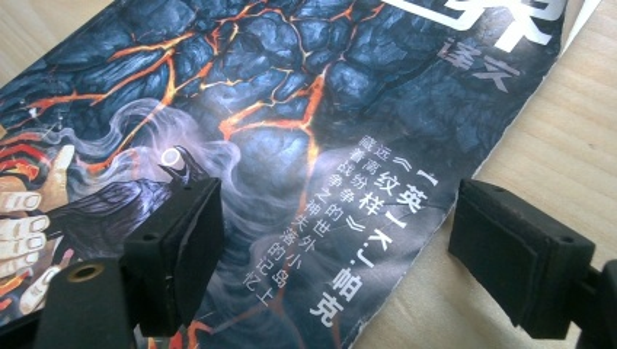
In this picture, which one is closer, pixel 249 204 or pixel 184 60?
pixel 249 204

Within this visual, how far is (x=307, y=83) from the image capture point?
13.5cm

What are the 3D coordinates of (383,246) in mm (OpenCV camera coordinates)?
(25, 24, 107)

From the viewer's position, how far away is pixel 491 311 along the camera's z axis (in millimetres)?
100

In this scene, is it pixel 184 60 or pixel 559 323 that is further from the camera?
pixel 184 60

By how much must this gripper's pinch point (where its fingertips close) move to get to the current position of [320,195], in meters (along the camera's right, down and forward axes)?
(-0.004, 0.001, 0.003)

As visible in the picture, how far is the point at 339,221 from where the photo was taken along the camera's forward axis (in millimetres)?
111

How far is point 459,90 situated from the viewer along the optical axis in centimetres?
12.5

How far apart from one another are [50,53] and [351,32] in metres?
0.152

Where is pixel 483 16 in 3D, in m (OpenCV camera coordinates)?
(0.077, -0.069, 0.137)

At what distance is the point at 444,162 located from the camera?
0.377 ft

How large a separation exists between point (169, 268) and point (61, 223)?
0.287ft

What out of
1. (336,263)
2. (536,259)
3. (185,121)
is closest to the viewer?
(536,259)

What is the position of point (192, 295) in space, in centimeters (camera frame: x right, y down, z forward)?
(-2.7, 2.8, 7.3)

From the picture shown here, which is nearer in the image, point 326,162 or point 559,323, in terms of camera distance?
point 559,323

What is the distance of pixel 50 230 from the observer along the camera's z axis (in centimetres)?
12.0

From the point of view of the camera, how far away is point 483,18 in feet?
0.450

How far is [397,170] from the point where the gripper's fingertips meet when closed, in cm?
2.6

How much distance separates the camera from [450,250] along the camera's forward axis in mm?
107

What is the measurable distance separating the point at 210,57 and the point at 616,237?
17.0cm

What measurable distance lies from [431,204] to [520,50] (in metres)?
0.078

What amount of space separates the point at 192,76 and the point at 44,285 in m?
0.099

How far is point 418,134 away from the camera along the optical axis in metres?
0.120

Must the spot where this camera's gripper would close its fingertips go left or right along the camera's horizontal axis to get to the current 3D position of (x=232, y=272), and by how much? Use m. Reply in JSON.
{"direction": "left", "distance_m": 0.034}

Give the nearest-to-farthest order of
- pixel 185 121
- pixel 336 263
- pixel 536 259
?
1. pixel 536 259
2. pixel 336 263
3. pixel 185 121

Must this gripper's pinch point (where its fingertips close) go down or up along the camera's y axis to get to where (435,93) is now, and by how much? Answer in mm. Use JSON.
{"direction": "up", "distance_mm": 39}

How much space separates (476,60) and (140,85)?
14.7 centimetres
